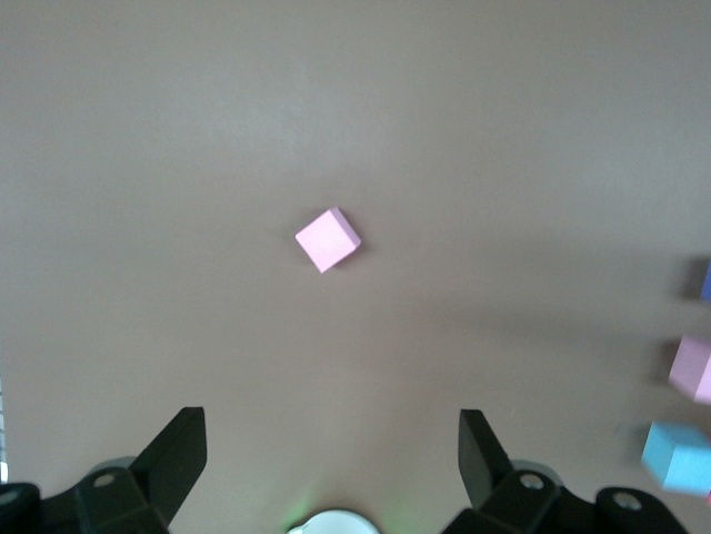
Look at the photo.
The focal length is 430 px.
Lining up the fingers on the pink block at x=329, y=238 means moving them three centimetres left and seven centimetres up.
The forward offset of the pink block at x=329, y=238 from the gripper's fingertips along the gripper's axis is forty-two centimetres.
